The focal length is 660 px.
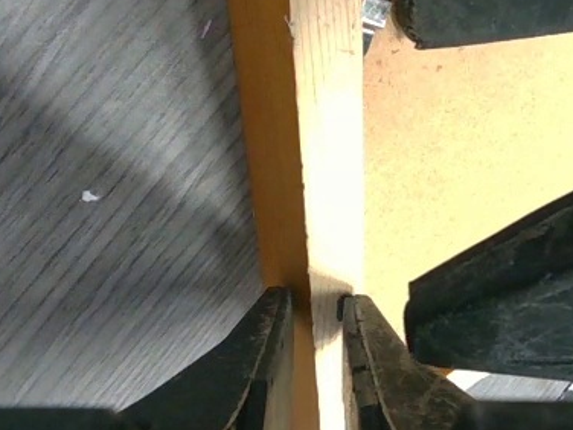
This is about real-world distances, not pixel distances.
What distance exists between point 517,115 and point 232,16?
3.39 inches

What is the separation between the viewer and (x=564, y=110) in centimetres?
17.8

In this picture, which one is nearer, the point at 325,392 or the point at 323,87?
the point at 323,87

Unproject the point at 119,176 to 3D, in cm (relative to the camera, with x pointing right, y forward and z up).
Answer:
(-3.0, 12.3, 0.7)

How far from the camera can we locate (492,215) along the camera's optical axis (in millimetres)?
185

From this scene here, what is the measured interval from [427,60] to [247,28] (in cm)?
4.6

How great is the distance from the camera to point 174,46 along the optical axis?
4.59 inches

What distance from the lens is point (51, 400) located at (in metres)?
0.137

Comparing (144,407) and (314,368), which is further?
(314,368)

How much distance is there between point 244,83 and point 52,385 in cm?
7.2

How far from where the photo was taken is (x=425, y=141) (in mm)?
155

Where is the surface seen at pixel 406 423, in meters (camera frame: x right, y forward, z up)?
(0.014, 0.074, -0.024)

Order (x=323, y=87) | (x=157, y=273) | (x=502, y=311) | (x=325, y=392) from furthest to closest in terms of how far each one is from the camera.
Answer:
1. (x=325, y=392)
2. (x=157, y=273)
3. (x=323, y=87)
4. (x=502, y=311)

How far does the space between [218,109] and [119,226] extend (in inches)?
1.16

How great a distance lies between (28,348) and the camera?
0.128 meters

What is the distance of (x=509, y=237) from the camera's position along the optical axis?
7.4 cm

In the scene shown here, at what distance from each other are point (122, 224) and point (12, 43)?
40 millimetres

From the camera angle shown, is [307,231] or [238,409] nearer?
[238,409]

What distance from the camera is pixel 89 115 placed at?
114 millimetres

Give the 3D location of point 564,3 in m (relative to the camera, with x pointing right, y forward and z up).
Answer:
(0.053, 0.122, 0.040)

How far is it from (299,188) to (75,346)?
0.056 m

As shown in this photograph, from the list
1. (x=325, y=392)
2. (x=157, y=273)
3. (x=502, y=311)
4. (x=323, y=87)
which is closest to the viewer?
(x=502, y=311)

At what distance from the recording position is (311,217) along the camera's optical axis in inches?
5.05
